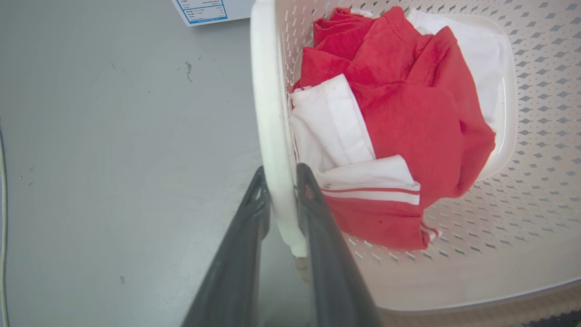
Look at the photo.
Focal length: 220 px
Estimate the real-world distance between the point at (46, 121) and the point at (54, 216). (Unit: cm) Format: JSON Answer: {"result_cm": 18.9}
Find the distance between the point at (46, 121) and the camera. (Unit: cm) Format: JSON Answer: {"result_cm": 42.0}
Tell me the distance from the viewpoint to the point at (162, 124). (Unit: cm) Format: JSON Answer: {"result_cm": 42.6}
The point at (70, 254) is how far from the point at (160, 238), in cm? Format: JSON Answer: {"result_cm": 18.0}
